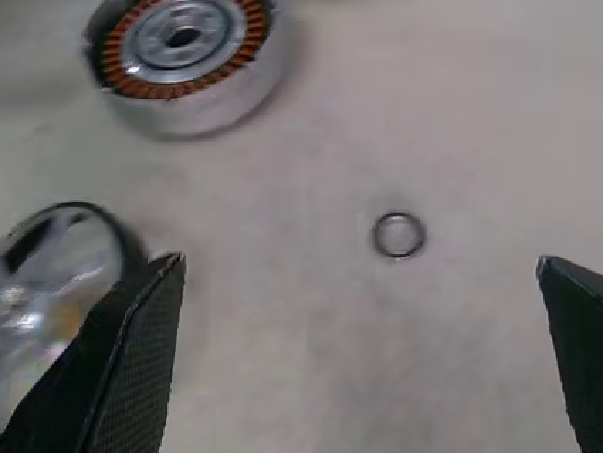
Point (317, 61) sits 10.3 inches from the camera.
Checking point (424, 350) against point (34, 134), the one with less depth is point (424, 350).
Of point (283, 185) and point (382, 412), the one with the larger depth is point (283, 185).
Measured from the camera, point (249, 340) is 8.0 inches away.
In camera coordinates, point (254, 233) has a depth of 8.8 inches.
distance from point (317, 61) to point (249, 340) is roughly 5.3 inches
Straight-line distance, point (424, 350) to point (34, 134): 7.9 inches.
